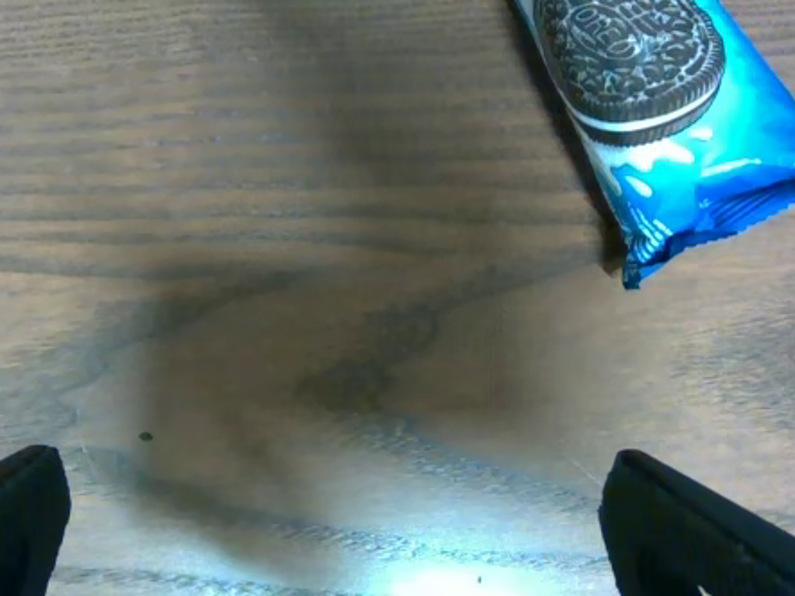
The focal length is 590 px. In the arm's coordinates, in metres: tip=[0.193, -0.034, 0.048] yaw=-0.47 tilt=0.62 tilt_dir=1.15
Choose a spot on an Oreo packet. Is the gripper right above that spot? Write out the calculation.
Oreo packet: at (648, 85)
Where the gripper would land: (334, 436)
Gap right in the image ≈ 0.070 m
Gap up in the image ≈ 0.079 m
Image right, in the arm's axes = (cos(yaw), sin(yaw)) = (cos(-0.47), sin(-0.47)) = (0.892, -0.453)
Image up, in the arm's axes = (-sin(yaw), cos(yaw)) = (0.453, 0.892)
Move = gap right × image right + gap up × image up = 0.070 × (0.892, -0.453) + 0.079 × (0.453, 0.892) = (0.098, 0.039) m
New position = tip + move = (0.193, -0.034) + (0.098, 0.039) = (0.291, 0.005) m
Distance to move = √(0.098² + 0.039²) = 0.105 m
Lined up (within 0.02 m)? 0.105 ≥ 0.02, so no
